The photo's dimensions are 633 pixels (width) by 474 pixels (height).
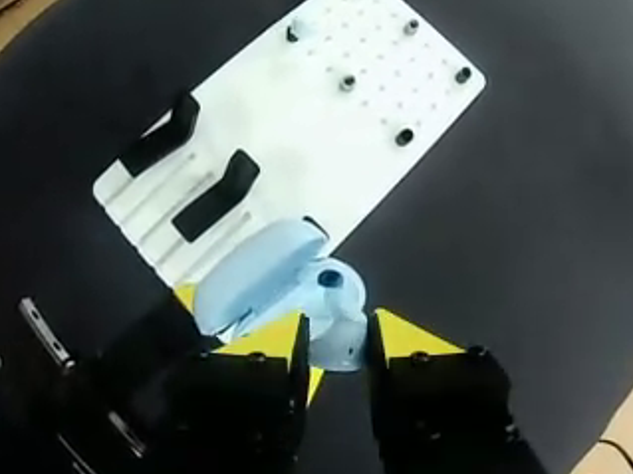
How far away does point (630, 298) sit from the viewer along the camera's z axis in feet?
1.07

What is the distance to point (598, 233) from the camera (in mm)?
327

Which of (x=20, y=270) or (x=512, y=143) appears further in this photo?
(x=512, y=143)

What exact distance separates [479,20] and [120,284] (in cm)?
38.0

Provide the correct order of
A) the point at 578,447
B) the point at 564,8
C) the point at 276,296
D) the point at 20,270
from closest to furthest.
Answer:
the point at 276,296 → the point at 20,270 → the point at 578,447 → the point at 564,8

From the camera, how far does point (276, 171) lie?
298 millimetres

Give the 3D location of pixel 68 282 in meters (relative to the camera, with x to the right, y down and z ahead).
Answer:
(-0.190, 0.042, 0.283)

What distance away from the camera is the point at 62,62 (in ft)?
0.96

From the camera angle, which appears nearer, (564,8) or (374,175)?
(374,175)

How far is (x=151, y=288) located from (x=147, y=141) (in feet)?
0.34

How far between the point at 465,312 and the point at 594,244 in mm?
147

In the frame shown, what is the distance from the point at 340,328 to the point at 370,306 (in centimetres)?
19.0

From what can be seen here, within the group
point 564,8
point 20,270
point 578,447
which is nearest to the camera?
point 20,270

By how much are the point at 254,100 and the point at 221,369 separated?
0.25 metres

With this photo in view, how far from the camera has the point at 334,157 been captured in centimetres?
30.3

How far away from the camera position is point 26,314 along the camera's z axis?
13.8 centimetres

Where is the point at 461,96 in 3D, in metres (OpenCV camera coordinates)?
(0.119, -0.114, 0.316)

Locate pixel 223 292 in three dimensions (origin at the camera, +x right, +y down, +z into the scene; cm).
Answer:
(-2.8, 1.7, 12.5)

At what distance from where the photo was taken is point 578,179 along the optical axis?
0.33m

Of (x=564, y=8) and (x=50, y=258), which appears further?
(x=564, y=8)

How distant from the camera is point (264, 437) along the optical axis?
0.07 meters

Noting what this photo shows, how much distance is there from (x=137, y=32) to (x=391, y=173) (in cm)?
24.1

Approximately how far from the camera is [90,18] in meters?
0.30
